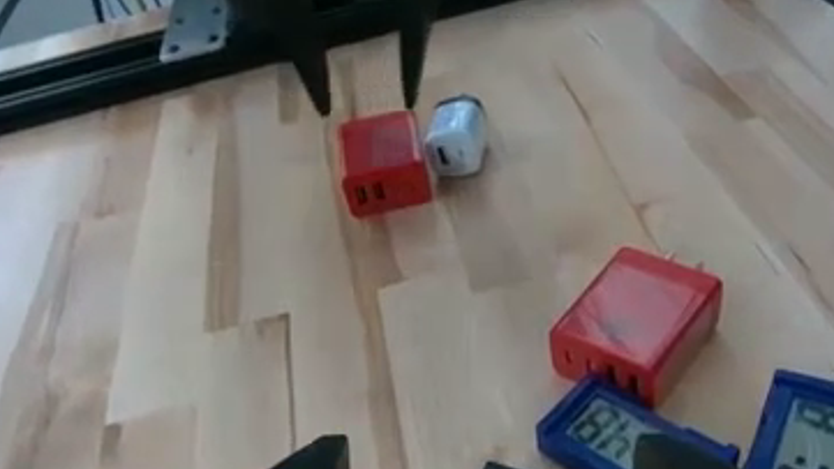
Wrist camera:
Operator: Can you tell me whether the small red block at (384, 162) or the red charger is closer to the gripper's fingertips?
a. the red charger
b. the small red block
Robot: a
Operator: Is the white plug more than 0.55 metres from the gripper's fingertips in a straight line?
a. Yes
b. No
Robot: b
